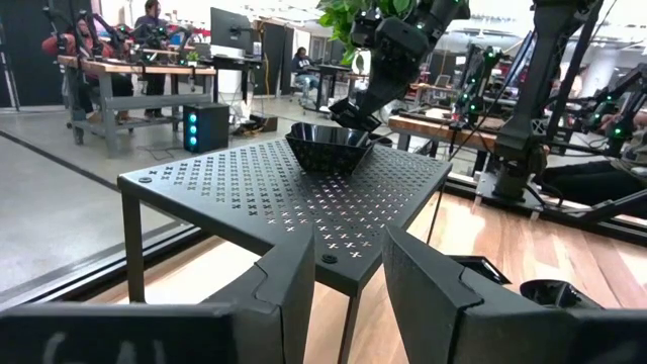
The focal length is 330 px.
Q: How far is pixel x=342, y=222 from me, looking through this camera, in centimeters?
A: 24.2 centimeters.
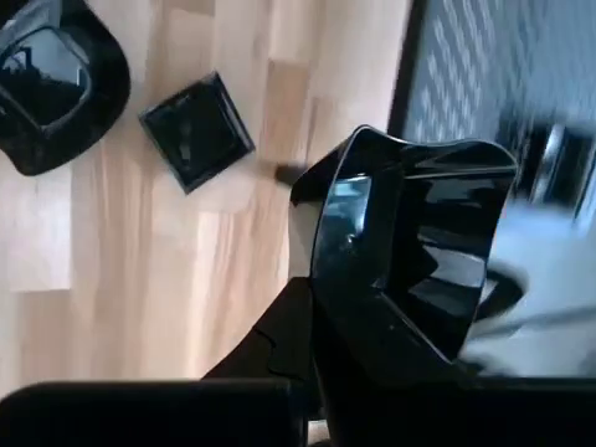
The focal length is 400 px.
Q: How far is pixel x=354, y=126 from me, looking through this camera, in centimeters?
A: 35.5 centimeters.
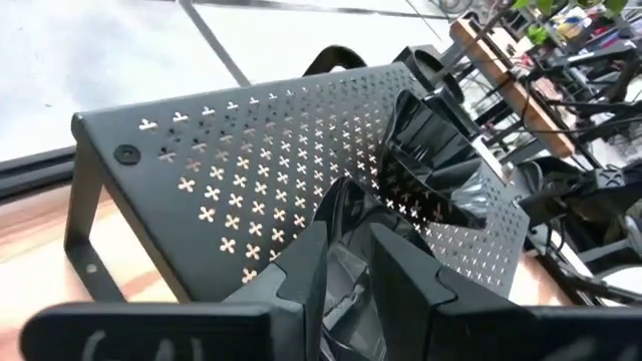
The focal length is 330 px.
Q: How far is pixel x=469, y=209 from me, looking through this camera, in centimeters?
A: 22.0 centimeters.
